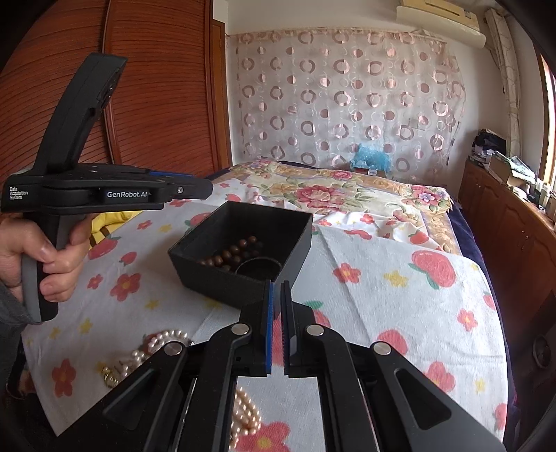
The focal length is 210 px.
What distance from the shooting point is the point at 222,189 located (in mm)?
1061

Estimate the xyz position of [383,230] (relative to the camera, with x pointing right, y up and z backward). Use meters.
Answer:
(0.421, 0.015, -0.779)

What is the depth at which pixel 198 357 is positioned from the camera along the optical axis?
0.067 metres

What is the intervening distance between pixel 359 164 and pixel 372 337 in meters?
1.833

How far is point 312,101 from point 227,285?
6.672 ft

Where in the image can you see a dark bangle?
[259,259]

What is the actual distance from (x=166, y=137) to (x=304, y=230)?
1.052m

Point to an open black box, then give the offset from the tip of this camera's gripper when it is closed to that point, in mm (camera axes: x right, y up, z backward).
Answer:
[222,282], offset (-53, -9, -68)

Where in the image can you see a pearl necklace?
(163,342)

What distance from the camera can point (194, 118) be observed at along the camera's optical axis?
1.067m

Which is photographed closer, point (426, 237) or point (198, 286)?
point (198, 286)

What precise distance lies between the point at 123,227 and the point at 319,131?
1.920 meters

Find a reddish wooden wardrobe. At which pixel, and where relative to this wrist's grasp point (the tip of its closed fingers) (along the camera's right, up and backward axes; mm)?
(156, 104), offset (-599, 683, -662)

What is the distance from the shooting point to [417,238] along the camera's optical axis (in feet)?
2.095

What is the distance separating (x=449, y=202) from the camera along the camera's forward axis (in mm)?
937

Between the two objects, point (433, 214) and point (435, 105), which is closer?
point (433, 214)

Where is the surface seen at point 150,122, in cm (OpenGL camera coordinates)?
(-61.4, 54.6, -80.4)

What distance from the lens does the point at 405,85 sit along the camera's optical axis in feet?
4.209

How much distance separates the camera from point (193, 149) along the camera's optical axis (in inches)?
44.92

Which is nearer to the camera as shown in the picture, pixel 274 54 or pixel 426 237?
pixel 426 237

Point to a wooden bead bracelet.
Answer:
[229,255]

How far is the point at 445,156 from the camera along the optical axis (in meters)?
1.419
